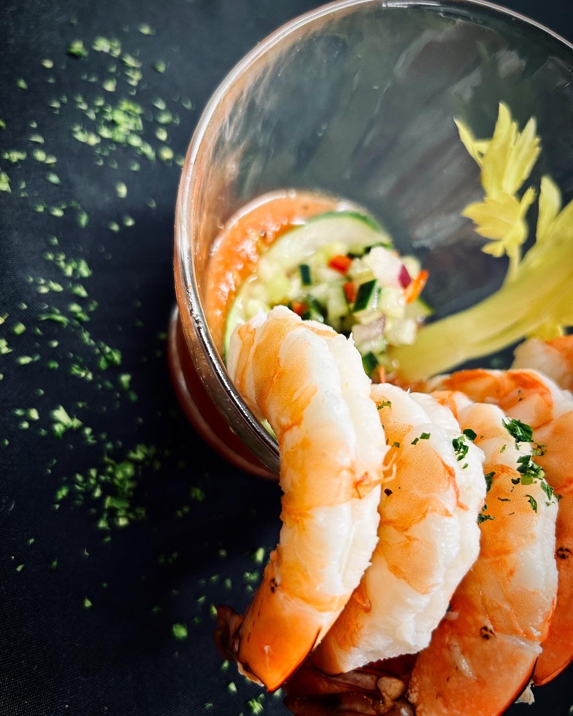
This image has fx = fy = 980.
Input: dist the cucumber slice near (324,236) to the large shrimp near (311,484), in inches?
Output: 4.8 inches.
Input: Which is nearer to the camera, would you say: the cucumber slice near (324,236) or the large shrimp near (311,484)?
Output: The large shrimp.
